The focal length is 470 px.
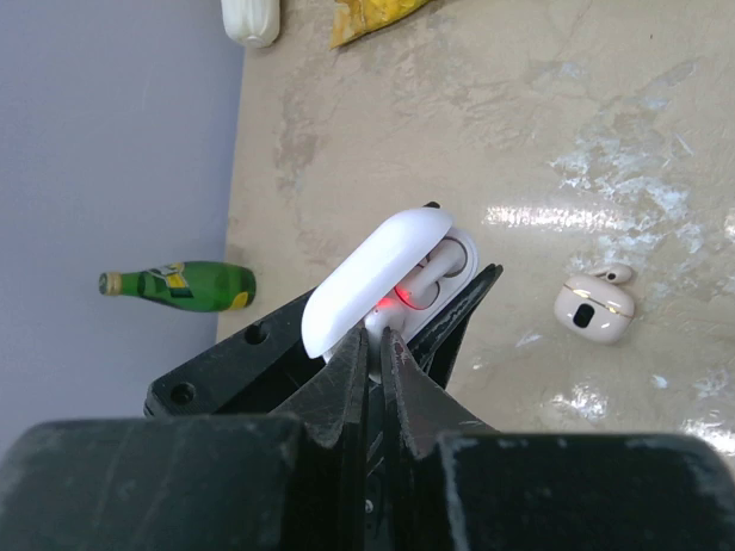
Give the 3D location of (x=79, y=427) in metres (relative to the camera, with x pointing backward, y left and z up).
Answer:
(-0.034, 0.021, -0.011)

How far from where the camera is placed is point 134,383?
0.675 meters

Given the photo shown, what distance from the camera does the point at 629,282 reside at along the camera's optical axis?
1.127ft

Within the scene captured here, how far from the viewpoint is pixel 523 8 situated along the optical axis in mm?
411

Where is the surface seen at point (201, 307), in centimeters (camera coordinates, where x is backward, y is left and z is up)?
(-60.0, 21.1, -4.0)

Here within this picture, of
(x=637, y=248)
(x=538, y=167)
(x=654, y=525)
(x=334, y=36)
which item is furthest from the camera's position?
(x=334, y=36)

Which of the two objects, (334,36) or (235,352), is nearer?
(235,352)

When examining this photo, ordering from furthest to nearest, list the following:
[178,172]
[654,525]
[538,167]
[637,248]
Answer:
[178,172] > [538,167] > [637,248] > [654,525]

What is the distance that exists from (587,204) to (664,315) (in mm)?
101

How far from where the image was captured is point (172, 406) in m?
0.158

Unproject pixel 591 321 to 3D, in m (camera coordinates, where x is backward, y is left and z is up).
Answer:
(-0.339, -0.165, -0.034)

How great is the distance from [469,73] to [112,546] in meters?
0.478

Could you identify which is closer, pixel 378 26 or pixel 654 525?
pixel 654 525

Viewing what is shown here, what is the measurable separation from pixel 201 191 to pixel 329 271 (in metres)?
0.286

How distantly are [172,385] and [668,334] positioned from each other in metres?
0.326

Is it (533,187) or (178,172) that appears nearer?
(533,187)

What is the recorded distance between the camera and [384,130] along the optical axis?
1.681 feet

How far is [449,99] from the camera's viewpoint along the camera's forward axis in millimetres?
458

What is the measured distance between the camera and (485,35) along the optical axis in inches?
17.13

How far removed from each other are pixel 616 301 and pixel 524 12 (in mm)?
266

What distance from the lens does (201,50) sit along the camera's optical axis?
0.688m

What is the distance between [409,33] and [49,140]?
1.448 feet

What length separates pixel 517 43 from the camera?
16.27 inches
